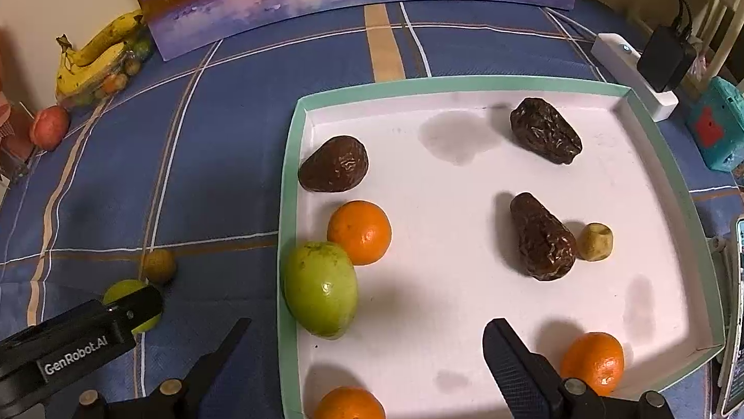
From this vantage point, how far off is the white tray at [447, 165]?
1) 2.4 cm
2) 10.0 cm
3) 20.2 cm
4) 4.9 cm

3) 20.2 cm

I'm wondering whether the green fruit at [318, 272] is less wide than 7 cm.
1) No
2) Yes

2) Yes

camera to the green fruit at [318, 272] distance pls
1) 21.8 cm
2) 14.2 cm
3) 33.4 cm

2) 14.2 cm

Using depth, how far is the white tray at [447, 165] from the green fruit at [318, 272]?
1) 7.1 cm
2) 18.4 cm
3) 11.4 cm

3) 11.4 cm

